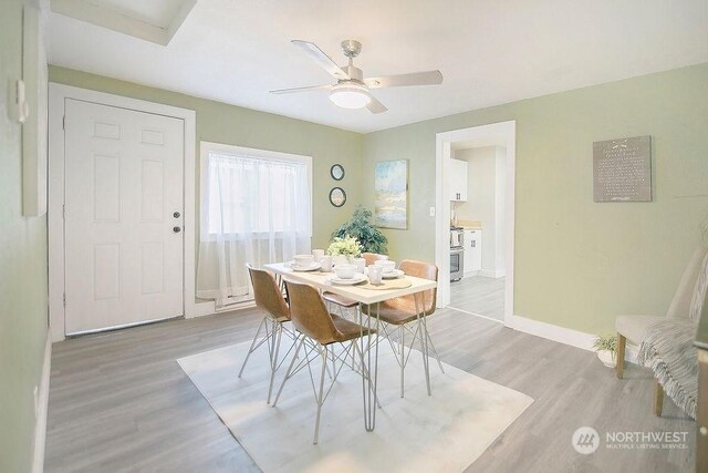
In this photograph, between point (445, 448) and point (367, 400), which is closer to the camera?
point (445, 448)

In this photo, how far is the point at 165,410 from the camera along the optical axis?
203 centimetres

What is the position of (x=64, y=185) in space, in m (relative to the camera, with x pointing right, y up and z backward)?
(-2.55, 0.45, -2.99)

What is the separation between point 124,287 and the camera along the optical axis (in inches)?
130

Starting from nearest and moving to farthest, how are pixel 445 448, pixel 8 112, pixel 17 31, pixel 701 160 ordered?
1. pixel 8 112
2. pixel 17 31
3. pixel 445 448
4. pixel 701 160

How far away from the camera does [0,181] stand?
75 cm

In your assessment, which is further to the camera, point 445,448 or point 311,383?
point 311,383

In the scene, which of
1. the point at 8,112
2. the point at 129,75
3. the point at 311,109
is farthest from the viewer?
the point at 311,109

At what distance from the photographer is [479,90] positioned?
3.24 m

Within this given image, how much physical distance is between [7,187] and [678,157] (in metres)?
3.82

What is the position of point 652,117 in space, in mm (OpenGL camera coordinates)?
(2390, 949, -2723)

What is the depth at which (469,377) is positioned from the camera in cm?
247

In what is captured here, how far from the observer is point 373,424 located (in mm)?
1880

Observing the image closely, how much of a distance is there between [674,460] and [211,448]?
2273mm

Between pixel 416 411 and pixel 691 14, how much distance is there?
283 centimetres

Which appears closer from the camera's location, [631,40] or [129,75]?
[631,40]

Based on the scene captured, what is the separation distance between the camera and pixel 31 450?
1.27 meters

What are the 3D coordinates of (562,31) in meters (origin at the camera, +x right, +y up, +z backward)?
(1.34, 1.32, -2.18)

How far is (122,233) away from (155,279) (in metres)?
0.55

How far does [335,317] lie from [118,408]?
1.39 metres

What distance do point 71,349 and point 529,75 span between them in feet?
14.7

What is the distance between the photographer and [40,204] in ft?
4.46

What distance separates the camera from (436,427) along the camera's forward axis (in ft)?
6.19
